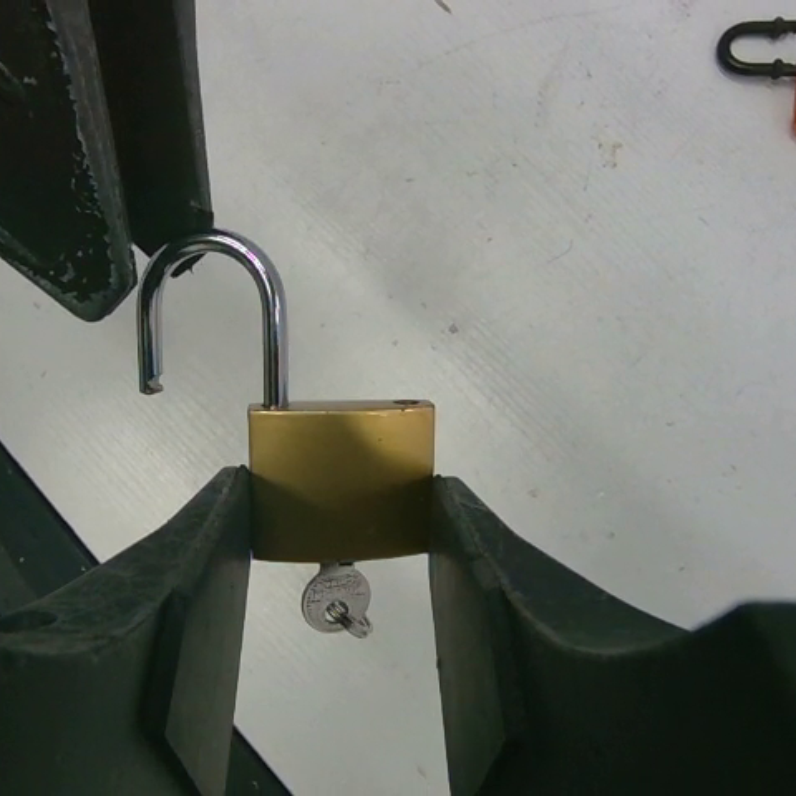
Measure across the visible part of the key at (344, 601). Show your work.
True size ≈ 1.6 cm
Edges: (302, 601), (368, 601)
Size in pixels = 368 - 302 = 66 px
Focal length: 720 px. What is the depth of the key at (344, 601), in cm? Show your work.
Depth = focal length * true size / size in pixels = 720 * 1.6 / 66 = 17.5 cm
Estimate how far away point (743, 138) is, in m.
0.38
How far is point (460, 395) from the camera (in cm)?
37.7
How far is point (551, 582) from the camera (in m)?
0.09
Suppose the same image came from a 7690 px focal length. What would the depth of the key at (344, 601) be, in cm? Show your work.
Depth = focal length * true size / size in pixels = 7690 * 1.6 / 66 = 186.4 cm
